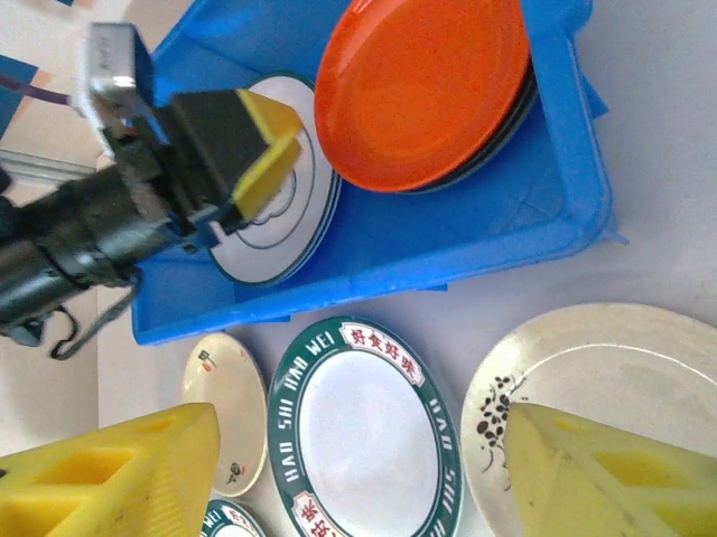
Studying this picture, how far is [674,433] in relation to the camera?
19.6 cm

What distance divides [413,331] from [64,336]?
0.671 metres

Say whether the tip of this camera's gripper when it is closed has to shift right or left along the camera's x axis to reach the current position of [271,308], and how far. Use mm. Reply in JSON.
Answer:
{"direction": "left", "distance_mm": 48}

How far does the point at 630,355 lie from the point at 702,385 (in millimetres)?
29

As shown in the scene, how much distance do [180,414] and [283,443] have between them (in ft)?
0.986

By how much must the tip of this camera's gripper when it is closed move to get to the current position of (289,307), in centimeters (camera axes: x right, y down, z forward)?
(-3.6, -1.3, 13.8)

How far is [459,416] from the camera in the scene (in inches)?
10.58

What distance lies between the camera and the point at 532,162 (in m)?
0.243

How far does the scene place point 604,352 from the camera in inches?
8.56

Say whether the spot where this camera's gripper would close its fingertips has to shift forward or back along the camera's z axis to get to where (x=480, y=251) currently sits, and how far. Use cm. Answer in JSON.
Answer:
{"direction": "forward", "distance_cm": 6.8}

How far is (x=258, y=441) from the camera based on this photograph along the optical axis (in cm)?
39.7

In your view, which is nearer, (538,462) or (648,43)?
(538,462)

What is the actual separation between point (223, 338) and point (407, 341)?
208 millimetres

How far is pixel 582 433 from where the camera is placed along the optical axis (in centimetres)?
7.6

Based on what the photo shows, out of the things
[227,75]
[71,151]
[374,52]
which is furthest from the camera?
[71,151]

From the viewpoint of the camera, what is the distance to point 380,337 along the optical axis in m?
0.294

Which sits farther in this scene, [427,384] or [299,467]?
[299,467]

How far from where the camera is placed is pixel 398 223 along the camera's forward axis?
30.4cm

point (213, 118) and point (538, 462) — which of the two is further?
point (213, 118)

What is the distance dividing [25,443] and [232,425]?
1.476ft

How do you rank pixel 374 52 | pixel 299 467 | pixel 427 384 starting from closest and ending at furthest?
pixel 427 384
pixel 374 52
pixel 299 467

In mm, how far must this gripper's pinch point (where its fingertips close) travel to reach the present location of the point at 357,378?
231

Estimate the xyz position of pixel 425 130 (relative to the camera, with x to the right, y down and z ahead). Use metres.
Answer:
(0.042, -0.085, 0.270)

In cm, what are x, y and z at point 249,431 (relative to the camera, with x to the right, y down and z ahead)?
(-10.0, 15.2, 40.9)

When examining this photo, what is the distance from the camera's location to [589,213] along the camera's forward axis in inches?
5.41

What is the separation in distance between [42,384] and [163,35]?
55.5 cm

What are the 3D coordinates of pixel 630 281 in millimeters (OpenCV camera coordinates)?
(133, 6, 212)
